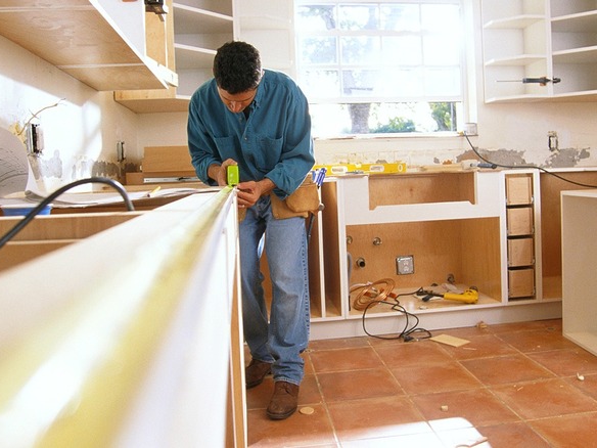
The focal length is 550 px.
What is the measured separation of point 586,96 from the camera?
3.70 metres

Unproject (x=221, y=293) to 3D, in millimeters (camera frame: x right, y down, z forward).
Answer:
(-78, 70, 553)

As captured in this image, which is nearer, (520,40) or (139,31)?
(139,31)

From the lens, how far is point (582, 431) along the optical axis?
1757 mm

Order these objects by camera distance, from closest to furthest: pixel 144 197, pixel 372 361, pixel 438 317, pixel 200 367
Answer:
1. pixel 200 367
2. pixel 144 197
3. pixel 372 361
4. pixel 438 317

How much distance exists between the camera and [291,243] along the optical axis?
6.62 ft

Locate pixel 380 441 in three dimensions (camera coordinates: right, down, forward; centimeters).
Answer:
(25, 67, 172)

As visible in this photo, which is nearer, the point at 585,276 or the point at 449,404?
the point at 449,404

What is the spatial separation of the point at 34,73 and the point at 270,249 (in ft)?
3.29

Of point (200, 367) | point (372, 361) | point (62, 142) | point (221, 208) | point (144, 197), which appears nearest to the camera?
point (200, 367)

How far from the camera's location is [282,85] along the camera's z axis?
1960 millimetres

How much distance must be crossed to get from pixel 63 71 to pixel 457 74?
2.82m

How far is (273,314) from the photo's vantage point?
2055 millimetres

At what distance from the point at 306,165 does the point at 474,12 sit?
2.46 meters

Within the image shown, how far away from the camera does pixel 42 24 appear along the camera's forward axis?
4.65 feet

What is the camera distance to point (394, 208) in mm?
2872

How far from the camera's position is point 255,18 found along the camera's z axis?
11.3ft

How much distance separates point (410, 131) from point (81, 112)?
93.0 inches

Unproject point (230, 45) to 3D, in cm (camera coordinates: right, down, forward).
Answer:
(-22, -57, 176)

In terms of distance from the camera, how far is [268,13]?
3577 mm

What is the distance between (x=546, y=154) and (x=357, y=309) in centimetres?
190

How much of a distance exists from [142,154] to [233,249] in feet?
9.18

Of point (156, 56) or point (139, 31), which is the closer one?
point (139, 31)
